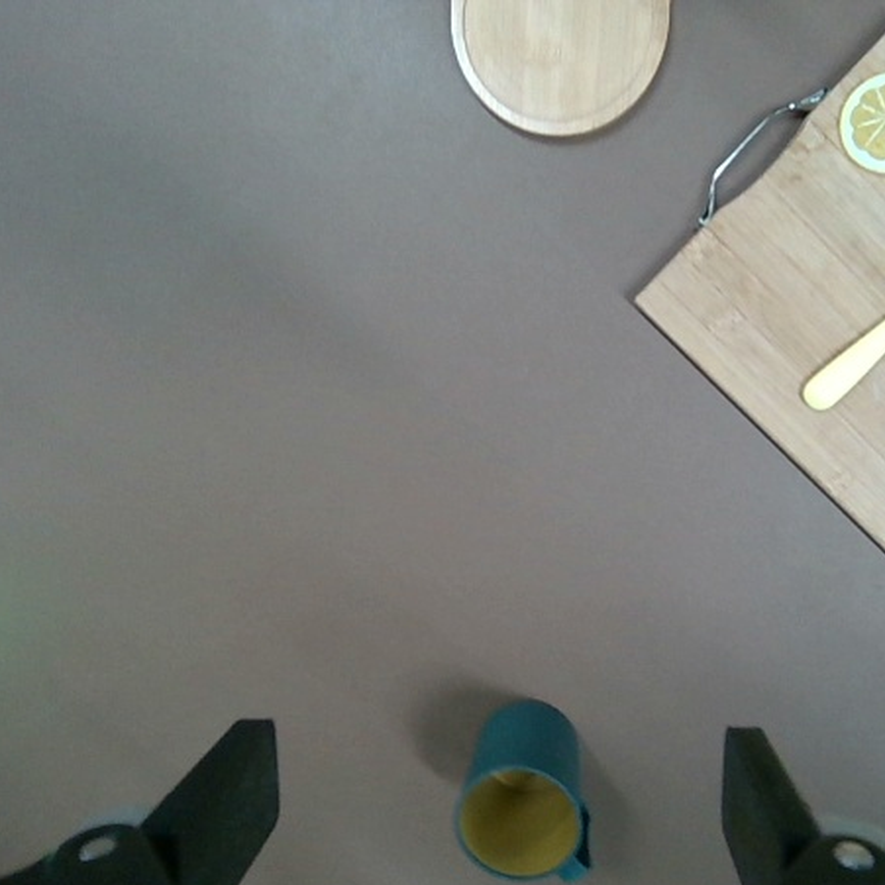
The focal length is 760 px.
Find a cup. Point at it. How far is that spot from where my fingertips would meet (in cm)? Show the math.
Where the fingertips would meet: at (501, 767), depth: about 16.4 cm
Cup: at (526, 791), depth: about 56.1 cm
Forward = object depth - fingertip depth = 56.1 - 16.4 = 39.7 cm
Right of the fingertips: about -0.7 cm
Down from the fingertips: about 16.9 cm
Straight-line distance = sqrt(forward^2 + right^2 + down^2) = sqrt(39.7^2 + (-0.7)^2 + 16.9^2) = 43.2 cm
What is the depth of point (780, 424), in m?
0.509
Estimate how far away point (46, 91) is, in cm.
50.5
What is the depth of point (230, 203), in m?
0.513
